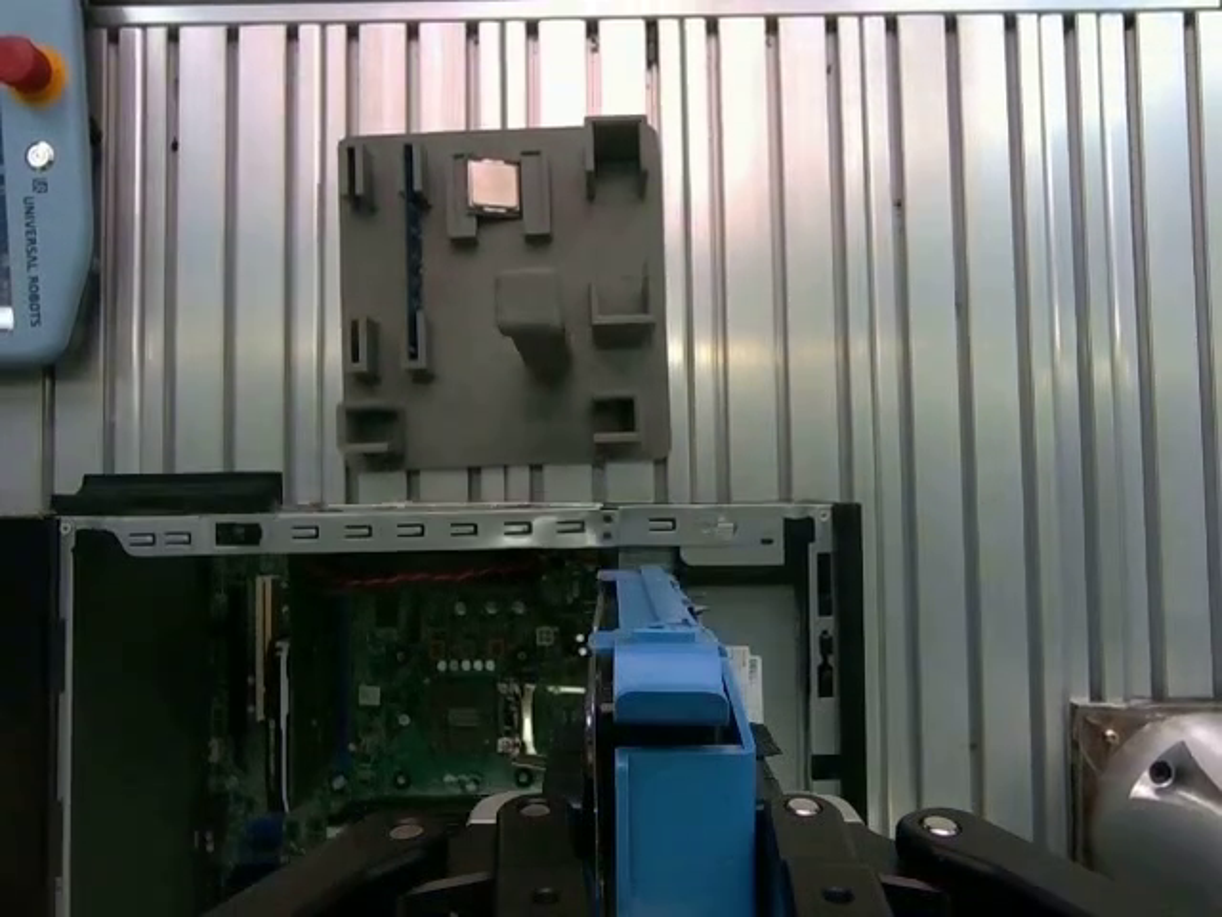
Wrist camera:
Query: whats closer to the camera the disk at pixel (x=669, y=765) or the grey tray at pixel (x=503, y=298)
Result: the disk
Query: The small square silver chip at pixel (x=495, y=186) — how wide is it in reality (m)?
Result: 0.031m
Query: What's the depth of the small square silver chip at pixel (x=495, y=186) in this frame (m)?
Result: 0.478m
